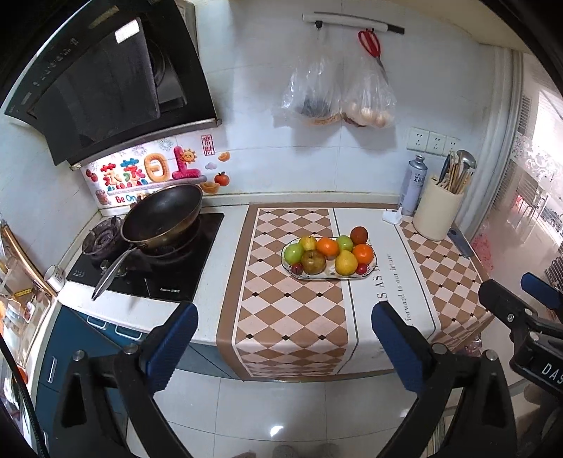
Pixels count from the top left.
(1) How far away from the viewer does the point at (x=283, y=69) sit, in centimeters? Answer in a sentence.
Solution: The point at (x=283, y=69) has a depth from the camera of 51.6 centimeters.
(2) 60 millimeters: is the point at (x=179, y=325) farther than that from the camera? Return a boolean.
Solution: True
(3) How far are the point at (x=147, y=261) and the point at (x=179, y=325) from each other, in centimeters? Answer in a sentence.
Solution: Measured point to point, the point at (x=147, y=261) and the point at (x=179, y=325) are 70.4 centimeters apart.
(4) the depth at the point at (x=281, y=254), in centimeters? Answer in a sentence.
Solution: The point at (x=281, y=254) is at a depth of 61.5 centimeters.
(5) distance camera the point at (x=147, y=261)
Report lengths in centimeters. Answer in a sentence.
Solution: The distance between the lens and the point at (x=147, y=261) is 64.7 centimeters.
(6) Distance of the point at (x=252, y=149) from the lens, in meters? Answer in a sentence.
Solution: The estimated depth of the point at (x=252, y=149) from the camera is 0.720 meters.
